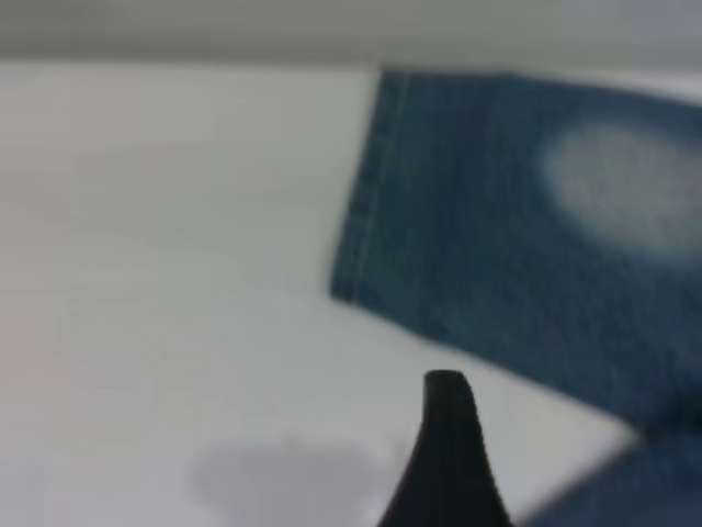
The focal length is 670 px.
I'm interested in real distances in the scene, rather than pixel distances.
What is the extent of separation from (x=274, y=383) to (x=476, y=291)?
14.2 cm

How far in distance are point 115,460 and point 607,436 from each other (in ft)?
0.956

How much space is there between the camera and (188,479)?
15.15 inches

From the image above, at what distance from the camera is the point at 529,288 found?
43.9 centimetres

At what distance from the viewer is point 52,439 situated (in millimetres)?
385

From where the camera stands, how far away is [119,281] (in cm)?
42.3

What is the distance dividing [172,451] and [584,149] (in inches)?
13.45

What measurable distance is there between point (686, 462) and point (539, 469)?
0.282 feet

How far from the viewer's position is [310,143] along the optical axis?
1.549 ft

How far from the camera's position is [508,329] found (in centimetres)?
43.0

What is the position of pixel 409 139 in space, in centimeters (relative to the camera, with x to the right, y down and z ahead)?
(3.6, -9.3, 47.7)

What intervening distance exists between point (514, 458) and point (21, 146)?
1.232ft

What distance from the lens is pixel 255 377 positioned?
1.342 ft

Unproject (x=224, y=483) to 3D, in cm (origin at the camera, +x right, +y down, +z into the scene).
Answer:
(-7.6, 12.1, 38.6)

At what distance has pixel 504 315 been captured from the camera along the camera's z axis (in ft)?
1.420

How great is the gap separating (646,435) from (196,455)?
27.0 centimetres

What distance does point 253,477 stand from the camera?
38.8cm

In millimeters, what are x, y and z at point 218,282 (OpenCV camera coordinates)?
(-89, 7, 428)
